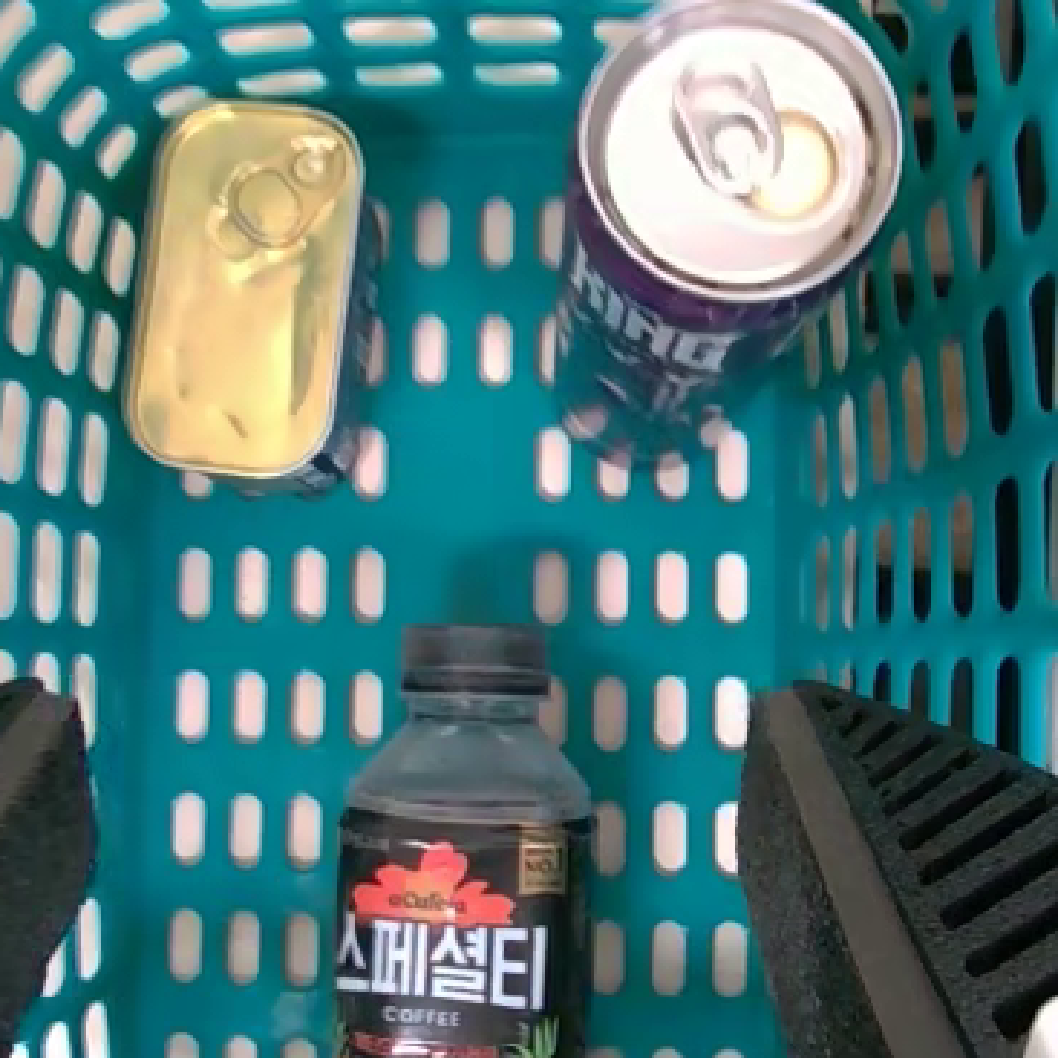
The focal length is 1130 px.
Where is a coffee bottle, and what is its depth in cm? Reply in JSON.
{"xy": [459, 1050], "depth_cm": 26.7}
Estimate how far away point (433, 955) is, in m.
0.268
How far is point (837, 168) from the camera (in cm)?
19.2
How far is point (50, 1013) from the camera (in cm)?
30.2
